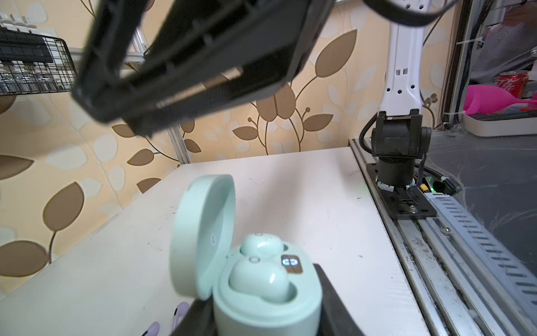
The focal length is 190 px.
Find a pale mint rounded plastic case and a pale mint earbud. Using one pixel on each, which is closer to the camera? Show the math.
Pale mint rounded plastic case: pixel (235, 303), depth ≈ 5.8 cm
Pale mint earbud: pixel (263, 245), depth ≈ 8.7 cm
Compare the depths: 5.8 < 8.7
Closer: pale mint rounded plastic case
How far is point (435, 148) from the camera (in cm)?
50.8
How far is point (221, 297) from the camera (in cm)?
6.2
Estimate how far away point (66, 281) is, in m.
0.37
